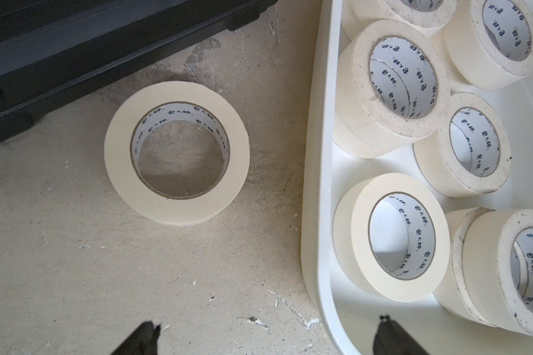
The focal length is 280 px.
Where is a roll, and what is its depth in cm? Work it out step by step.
Pixel: (175, 100)
Opposite edges: (126, 101), (228, 204)
Size in pixels = √((228 − 126)² + (204 − 101)²) = 145 px
Actual size ≈ 11.5 cm
Depth = focal length × actual size ÷ size in pixels = 280 × 11.5 ÷ 145 = 22.2 cm
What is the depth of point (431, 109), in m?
0.275
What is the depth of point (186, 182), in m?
0.269
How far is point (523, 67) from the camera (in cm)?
33.1
